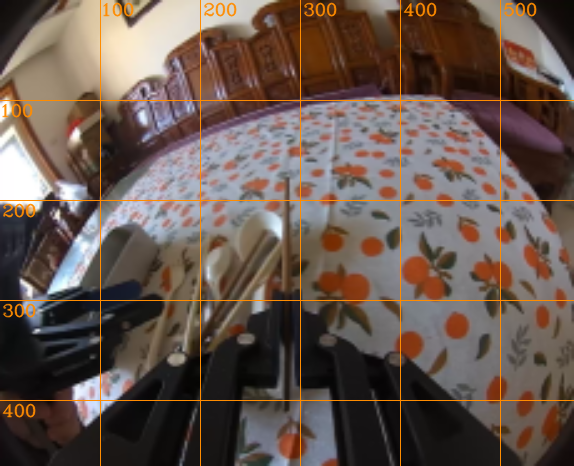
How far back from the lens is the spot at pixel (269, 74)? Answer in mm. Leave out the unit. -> 968
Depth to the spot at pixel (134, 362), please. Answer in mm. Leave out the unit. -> 183
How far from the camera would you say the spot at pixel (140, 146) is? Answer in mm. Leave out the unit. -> 1512
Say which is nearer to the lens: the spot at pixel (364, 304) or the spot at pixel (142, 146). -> spot at pixel (364, 304)
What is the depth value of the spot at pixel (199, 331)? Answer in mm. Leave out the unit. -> 168
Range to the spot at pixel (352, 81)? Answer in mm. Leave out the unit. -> 882
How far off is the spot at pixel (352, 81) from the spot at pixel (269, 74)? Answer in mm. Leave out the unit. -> 459
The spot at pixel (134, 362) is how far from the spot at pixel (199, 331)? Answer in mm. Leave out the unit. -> 121
